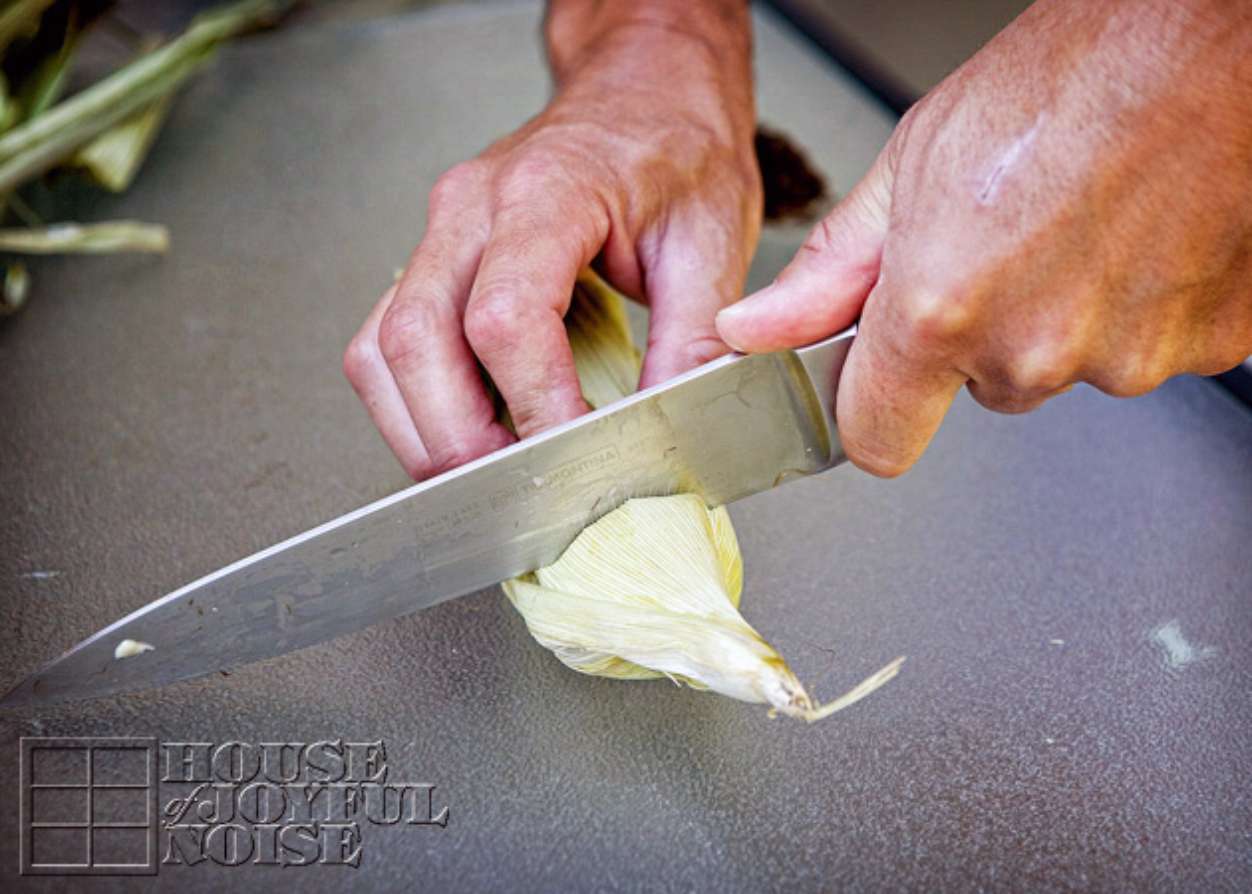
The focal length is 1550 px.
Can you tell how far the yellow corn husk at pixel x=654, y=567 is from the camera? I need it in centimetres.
about 42.9 cm

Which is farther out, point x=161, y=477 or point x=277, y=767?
point x=161, y=477

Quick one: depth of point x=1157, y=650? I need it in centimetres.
about 45.8 cm

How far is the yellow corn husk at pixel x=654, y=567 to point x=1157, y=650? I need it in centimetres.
about 15.5 cm

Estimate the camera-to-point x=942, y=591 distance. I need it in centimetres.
about 47.4 cm

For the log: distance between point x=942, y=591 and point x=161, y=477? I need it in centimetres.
about 26.0 cm

